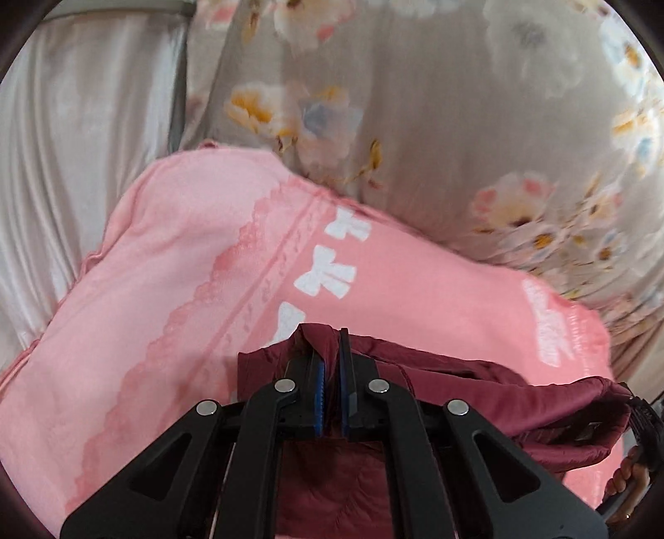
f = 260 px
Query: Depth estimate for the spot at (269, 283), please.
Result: ~39.7 centimeters
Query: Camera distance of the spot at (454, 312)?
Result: ~45.7 centimeters
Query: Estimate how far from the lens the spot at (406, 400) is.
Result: ~6.9 centimeters
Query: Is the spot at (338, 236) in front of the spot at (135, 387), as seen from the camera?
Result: no
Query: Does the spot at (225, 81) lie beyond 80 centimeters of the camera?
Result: no
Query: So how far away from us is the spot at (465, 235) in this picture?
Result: ~54.5 centimeters
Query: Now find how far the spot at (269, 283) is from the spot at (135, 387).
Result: ~25.8 centimeters
